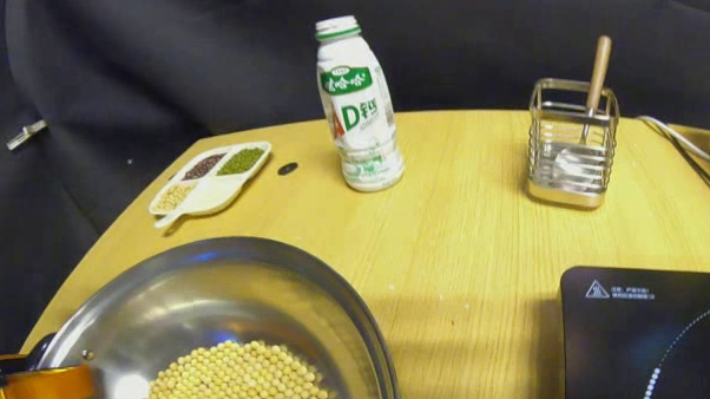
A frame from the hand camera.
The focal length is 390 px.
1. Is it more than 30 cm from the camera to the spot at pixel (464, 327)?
no
